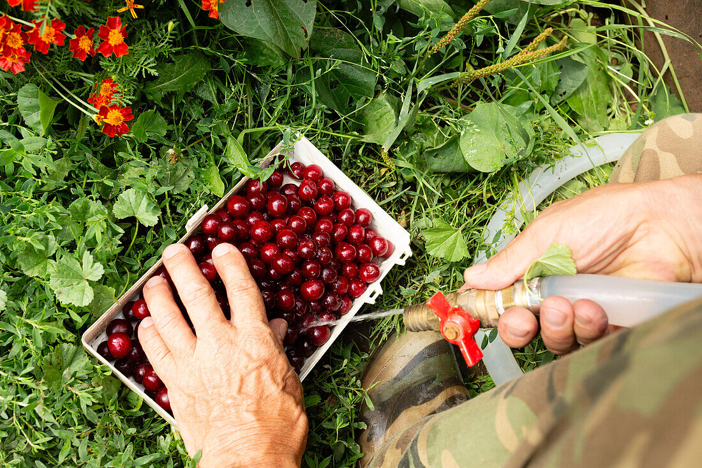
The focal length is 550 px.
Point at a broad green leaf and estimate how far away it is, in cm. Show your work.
Pixel: (341, 71)
Edge pixels: (327, 29), (353, 110)
Size in the image = sqrt((353 - 327)^2 + (110 - 29)^2) = 85 px
Physical size: about 8.4 cm
Depth = focal length * physical size / size in the image = 550 * 8.4 / 85 = 54.4 cm
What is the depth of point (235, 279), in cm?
43.4
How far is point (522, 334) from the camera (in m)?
0.395
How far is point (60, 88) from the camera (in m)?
0.489
